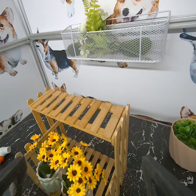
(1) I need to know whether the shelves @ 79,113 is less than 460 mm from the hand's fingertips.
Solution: Yes.
